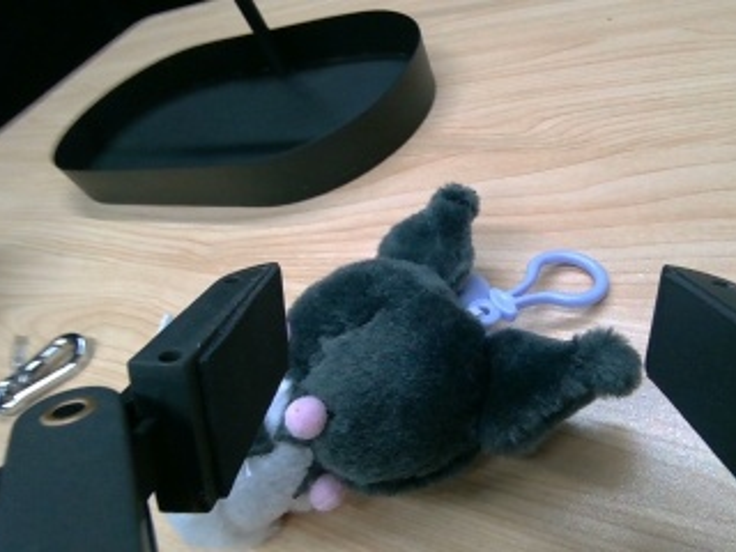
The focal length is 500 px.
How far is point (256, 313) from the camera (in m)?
0.087
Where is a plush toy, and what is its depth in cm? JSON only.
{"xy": [417, 392], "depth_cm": 11.7}
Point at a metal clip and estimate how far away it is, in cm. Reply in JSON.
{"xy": [58, 362], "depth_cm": 24.0}
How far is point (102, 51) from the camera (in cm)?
61.4
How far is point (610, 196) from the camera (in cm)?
19.7
